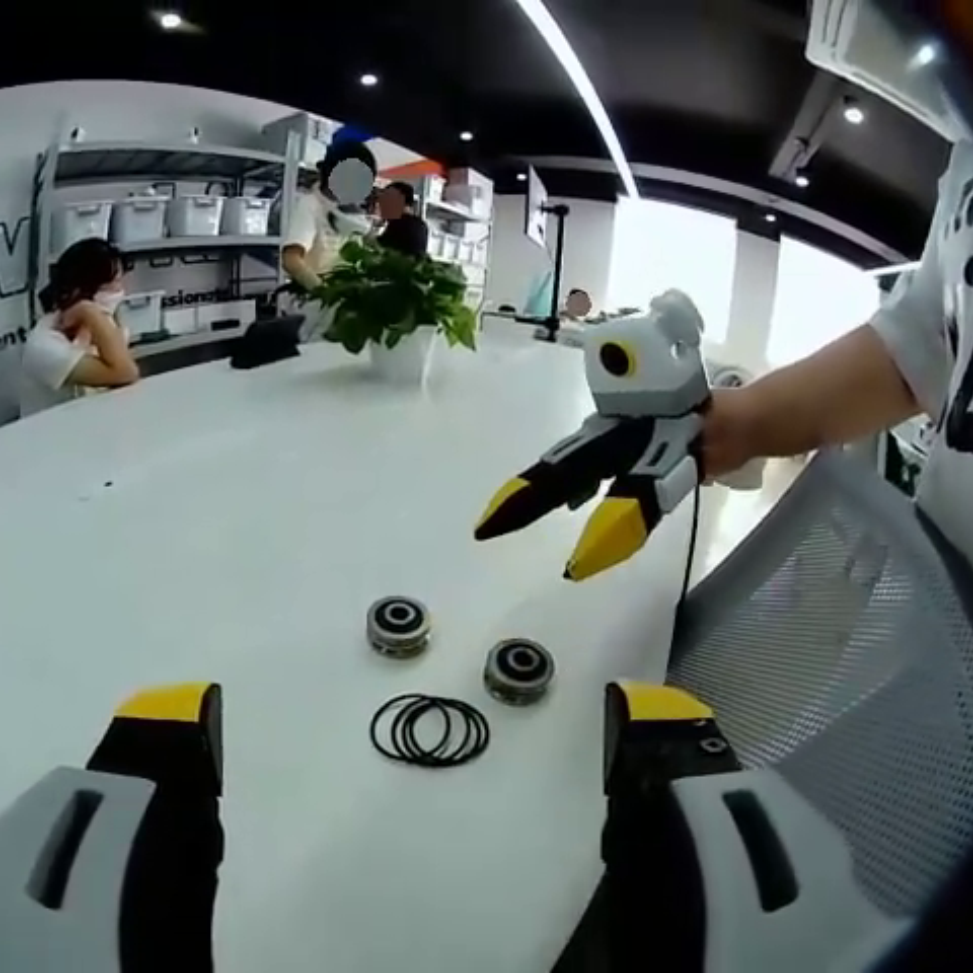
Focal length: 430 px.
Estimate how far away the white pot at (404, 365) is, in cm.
93.3
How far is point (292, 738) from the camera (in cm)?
20.0
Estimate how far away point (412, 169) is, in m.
3.501
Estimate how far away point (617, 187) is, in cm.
389.9
